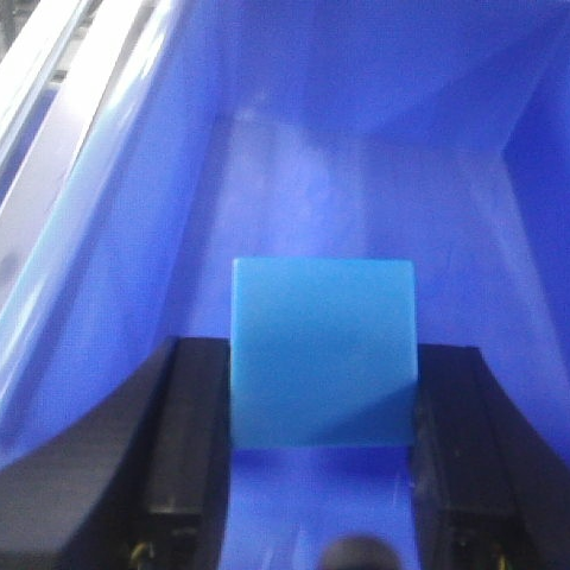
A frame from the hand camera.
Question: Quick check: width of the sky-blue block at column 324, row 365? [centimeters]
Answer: 3 cm

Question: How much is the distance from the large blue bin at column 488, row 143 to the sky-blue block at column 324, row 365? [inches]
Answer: 22 in

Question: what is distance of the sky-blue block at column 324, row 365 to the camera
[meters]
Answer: 0.11 m

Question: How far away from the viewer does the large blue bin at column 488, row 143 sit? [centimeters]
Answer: 61 cm

